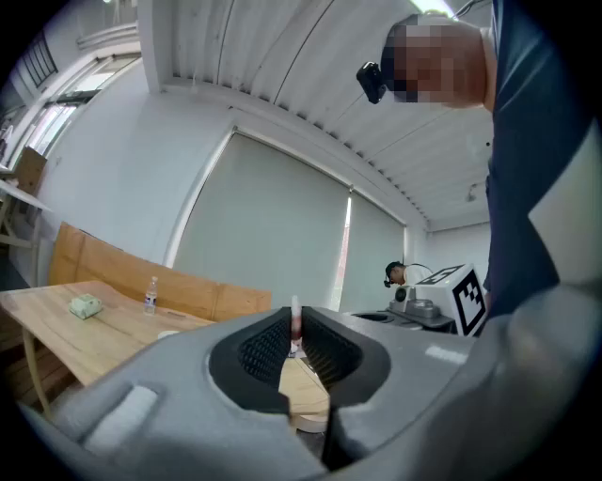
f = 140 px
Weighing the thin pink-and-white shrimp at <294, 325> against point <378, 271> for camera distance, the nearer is the thin pink-and-white shrimp at <294, 325>.
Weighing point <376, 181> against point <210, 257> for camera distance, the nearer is point <210, 257>.
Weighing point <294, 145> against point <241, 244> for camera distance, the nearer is point <241, 244>.
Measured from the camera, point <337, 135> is 162 centimetres away.
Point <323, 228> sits 168 centimetres from the camera.
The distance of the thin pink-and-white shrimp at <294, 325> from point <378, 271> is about 235 centimetres.
